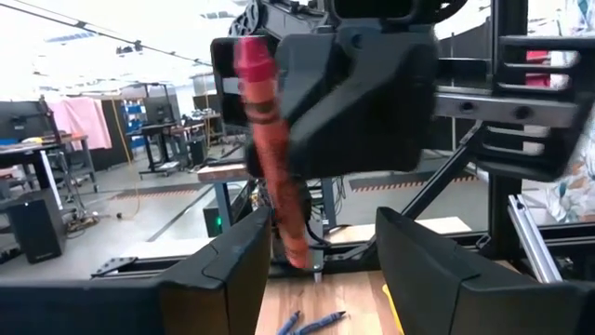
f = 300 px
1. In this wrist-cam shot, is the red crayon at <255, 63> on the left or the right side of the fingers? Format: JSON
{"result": "left"}
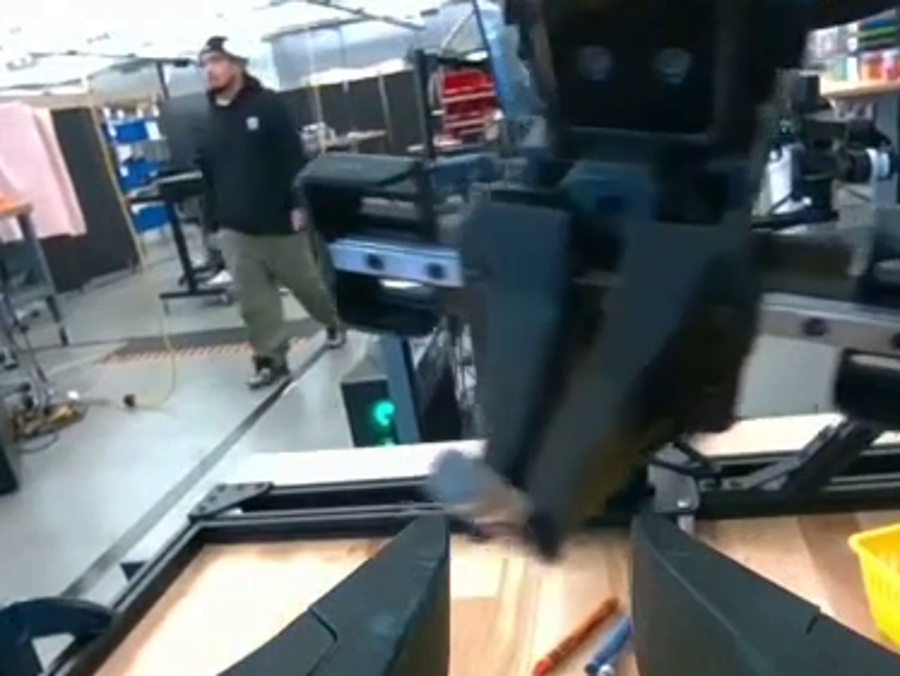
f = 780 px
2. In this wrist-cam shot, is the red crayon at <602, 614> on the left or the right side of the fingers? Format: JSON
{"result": "right"}
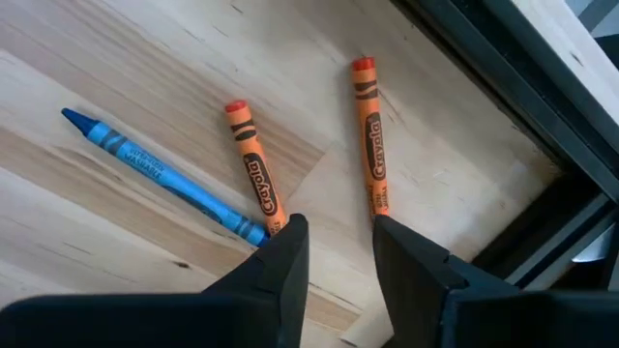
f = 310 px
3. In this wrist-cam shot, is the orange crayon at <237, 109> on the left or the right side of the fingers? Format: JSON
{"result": "left"}
